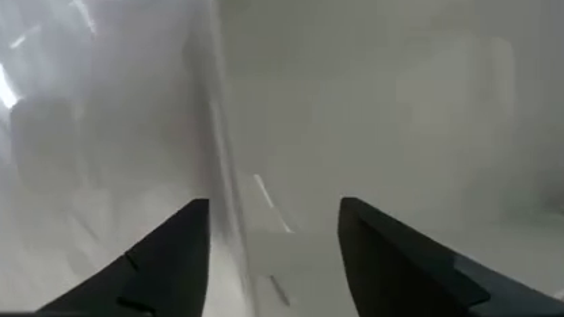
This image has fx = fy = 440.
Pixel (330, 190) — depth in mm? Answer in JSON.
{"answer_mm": 203}
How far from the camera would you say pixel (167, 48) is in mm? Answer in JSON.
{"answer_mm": 170}
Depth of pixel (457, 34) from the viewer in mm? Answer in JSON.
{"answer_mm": 211}
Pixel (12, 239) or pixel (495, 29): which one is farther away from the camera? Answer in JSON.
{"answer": "pixel (495, 29)"}
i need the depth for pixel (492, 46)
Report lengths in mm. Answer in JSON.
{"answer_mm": 219}
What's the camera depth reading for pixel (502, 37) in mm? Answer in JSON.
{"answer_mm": 219}
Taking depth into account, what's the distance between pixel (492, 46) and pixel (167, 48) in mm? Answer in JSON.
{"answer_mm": 152}
